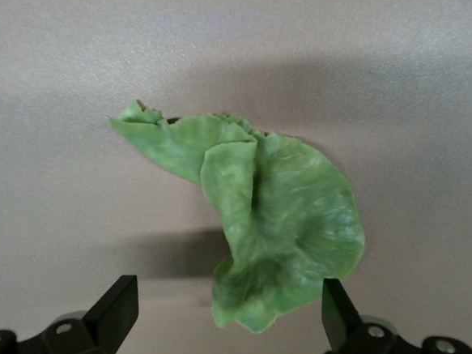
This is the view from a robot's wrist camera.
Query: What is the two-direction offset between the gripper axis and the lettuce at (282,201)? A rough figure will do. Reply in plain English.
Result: 3 centimeters to the right and 5 centimeters up should do it.
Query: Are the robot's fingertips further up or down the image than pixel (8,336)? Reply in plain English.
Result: The robot's fingertips are further up in the image.
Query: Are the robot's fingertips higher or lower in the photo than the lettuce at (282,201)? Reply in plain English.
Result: In the photo, the robot's fingertips appear lower than the lettuce at (282,201).
